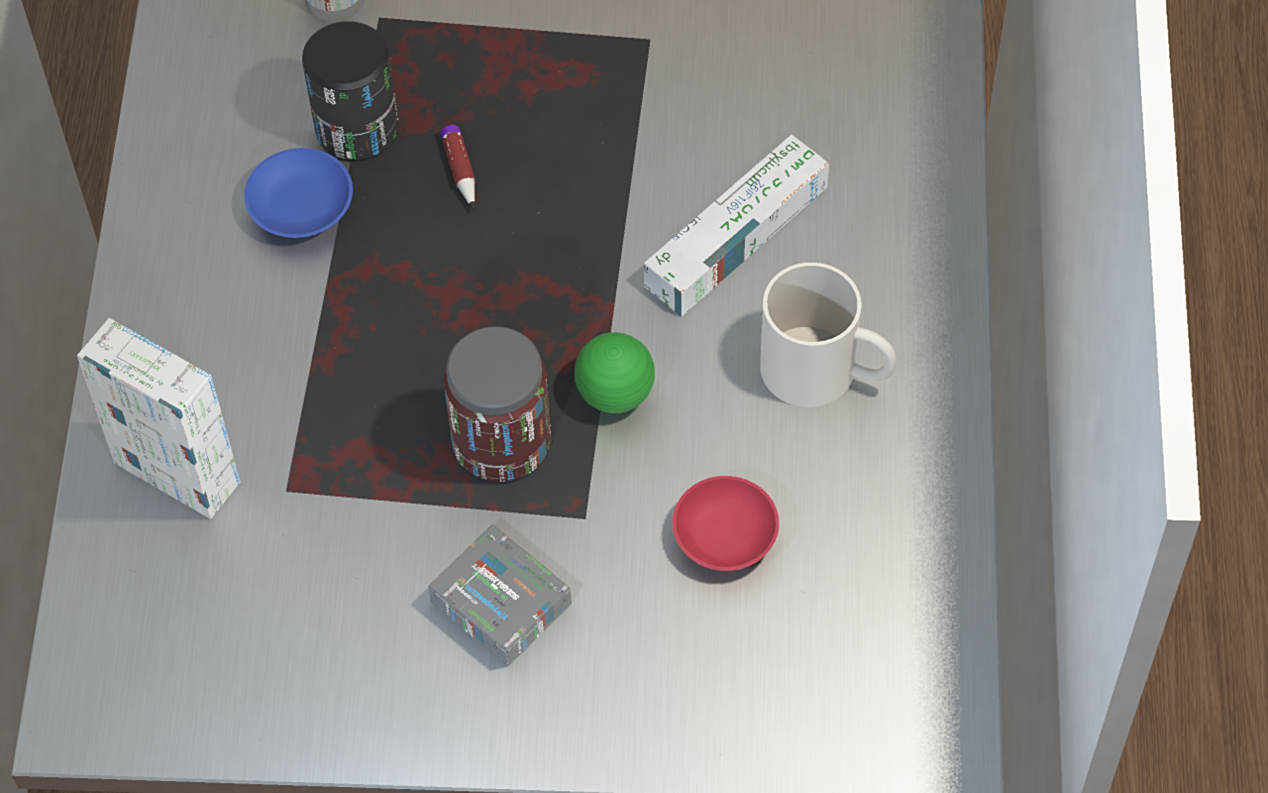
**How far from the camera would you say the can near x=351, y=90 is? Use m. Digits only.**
2.41

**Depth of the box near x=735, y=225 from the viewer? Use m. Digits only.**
2.42

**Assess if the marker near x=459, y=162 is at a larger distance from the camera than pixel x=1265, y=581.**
no

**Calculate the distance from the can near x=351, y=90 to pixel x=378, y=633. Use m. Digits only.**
0.47

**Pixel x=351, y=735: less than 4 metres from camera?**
yes

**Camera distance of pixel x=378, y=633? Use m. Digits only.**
2.27

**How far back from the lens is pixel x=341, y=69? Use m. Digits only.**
2.42

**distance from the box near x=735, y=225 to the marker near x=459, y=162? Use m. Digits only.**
0.25

